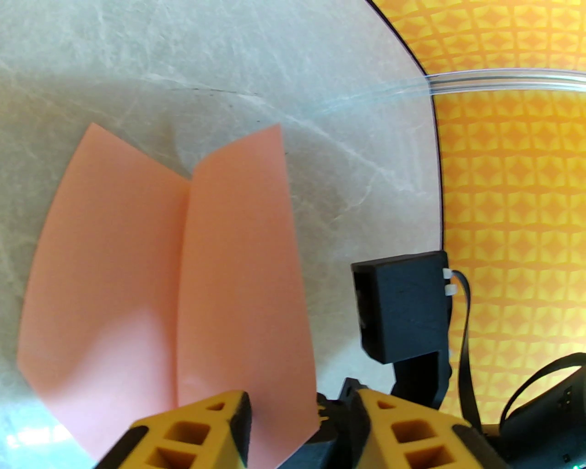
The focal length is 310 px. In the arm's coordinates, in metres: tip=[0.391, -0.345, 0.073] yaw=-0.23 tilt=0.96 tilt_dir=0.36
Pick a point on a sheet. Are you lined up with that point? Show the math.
Sheet: pixel (114, 256)
Going straight down, the gripper lands at: (248, 378)
Offset right in the image ≈ -0.028 m
Offset up in the image ≈ 0.042 m
Image right, in the arm's axes = (cos(yaw), sin(yaw)) = (cos(-0.23), sin(-0.23)) = (0.974, -0.228)
Image up, in the arm's axes = (-sin(yaw), cos(yaw)) = (0.228, 0.974)
Move = offset right × image right + offset up × image up = -0.028 × (0.974, -0.228) + 0.042 × (0.228, 0.974) = (-0.018, 0.047) m
Target = tip + move = (0.391, -0.345) + (-0.018, 0.047) = (0.373, -0.298) m
Distance to move = √((-0.018)² + 0.047²) = 0.050 m
Lined up (within 0.02 m)? 0.050 ≥ 0.02, so no
